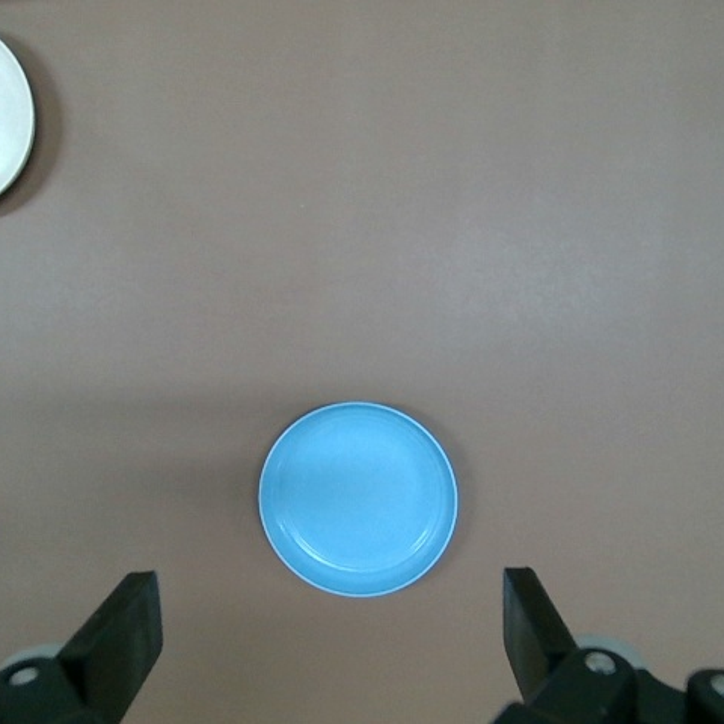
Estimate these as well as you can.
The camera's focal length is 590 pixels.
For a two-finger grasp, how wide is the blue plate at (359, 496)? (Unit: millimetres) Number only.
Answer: 196
